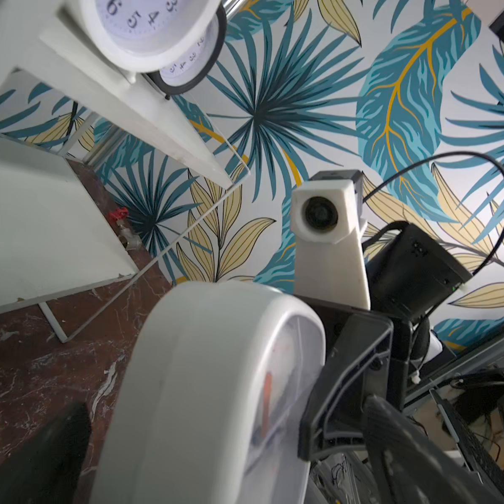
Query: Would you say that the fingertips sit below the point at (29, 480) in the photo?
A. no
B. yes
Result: A
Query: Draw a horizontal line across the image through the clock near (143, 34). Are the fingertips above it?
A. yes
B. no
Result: B
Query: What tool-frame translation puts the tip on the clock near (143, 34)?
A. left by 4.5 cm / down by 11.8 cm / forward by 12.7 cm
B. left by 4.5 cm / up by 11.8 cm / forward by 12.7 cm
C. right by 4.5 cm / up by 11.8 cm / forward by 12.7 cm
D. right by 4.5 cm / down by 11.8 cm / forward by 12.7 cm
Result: B
